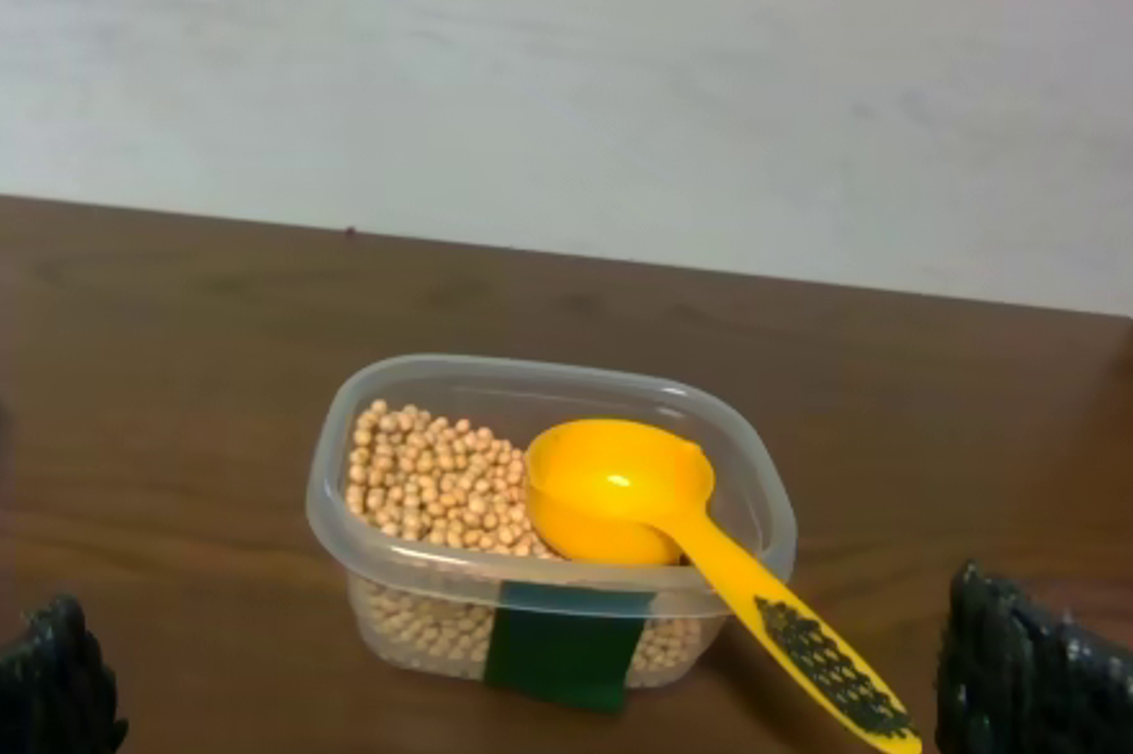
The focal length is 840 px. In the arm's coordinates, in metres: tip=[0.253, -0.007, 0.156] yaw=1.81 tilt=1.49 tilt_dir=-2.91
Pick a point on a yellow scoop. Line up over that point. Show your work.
Yellow scoop: pixel (701, 562)
Where the gripper would land: below the picture
Error right in the picture ≈ 0.068 m
Error up in the picture ≈ 0.122 m
Picture right, in the arm's axes = (cos(yaw), sin(yaw)) = (cos(1.81), sin(1.81)) = (-0.237, 0.972)
Picture up, in the arm's axes = (-sin(yaw), cos(yaw)) = (-0.972, -0.237)
Move = error right × picture right + error up × picture up = 0.068 × (-0.237, 0.972) + 0.122 × (-0.972, -0.237) = (-0.135, 0.037) m
Target = tip + move = (0.253, -0.007) + (-0.135, 0.037) = (0.118, 0.030) m
Length of the move = √((-0.135)² + 0.037²) = 0.140 m
Already lined up (within 0.02 m)? 0.140 ≥ 0.02, so no
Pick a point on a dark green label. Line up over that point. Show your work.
Dark green label: pixel (557, 649)
Where the gripper would land: below the picture
Error right in the picture ≈ 0.033 m
Error up in the picture ≈ 0.127 m
Picture right, in the arm's axes = (cos(yaw), sin(yaw)) = (cos(1.81), sin(1.81)) = (-0.237, 0.972)
Picture up, in the arm's axes = (-sin(yaw), cos(yaw)) = (-0.972, -0.237)
Move = error right × picture right + error up × picture up = 0.033 × (-0.237, 0.972) + 0.127 × (-0.972, -0.237) = (-0.131, 0.002) m
Target = tip + move = (0.253, -0.007) + (-0.131, 0.002) = (0.122, -0.005) m
Length of the move = √((-0.131)² + 0.002²) = 0.131 m
Already lined up (within 0.02 m)? 0.131 ≥ 0.02, so no
